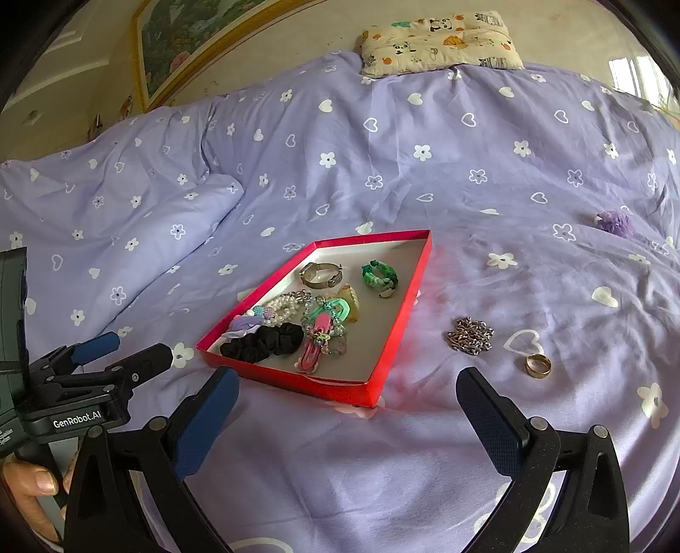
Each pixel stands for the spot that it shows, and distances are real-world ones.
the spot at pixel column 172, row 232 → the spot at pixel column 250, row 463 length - 666 mm
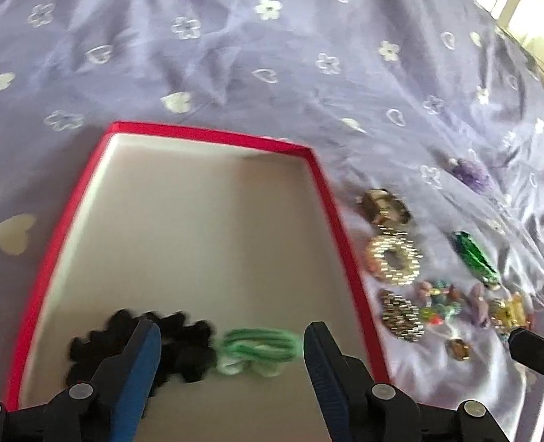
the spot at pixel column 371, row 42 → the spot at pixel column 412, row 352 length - 534 mm
